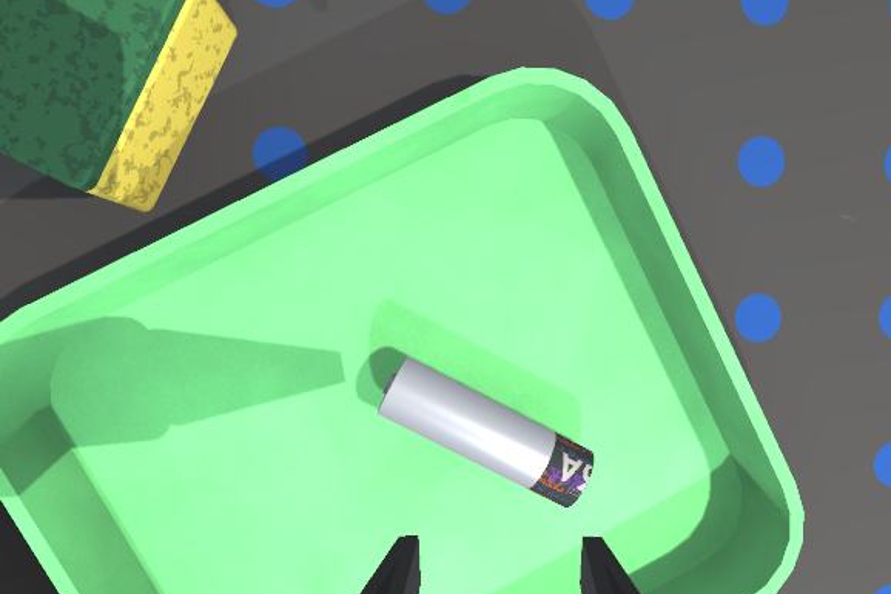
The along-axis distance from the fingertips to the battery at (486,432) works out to 8.2 cm.
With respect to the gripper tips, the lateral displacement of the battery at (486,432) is 0.4 cm to the left.
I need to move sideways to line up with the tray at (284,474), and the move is 7.3 cm to the left.
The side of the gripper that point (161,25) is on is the left.
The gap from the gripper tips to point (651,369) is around 12.5 cm.
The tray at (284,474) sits 19.4 cm from the camera.
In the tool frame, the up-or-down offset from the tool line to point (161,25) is 9.8 cm up.
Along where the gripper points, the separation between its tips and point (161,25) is 8.9 cm.
